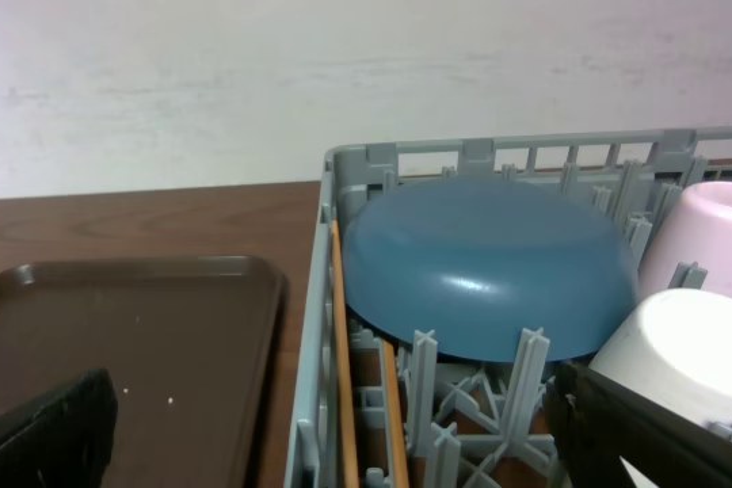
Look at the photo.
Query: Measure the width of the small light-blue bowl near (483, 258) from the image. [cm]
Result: 17.0 centimetres.
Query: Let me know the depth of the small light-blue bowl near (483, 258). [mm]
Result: 242 millimetres.
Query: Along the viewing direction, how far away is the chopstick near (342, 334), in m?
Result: 0.261 metres.
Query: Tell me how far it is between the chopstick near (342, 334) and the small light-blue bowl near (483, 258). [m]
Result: 0.091 metres.
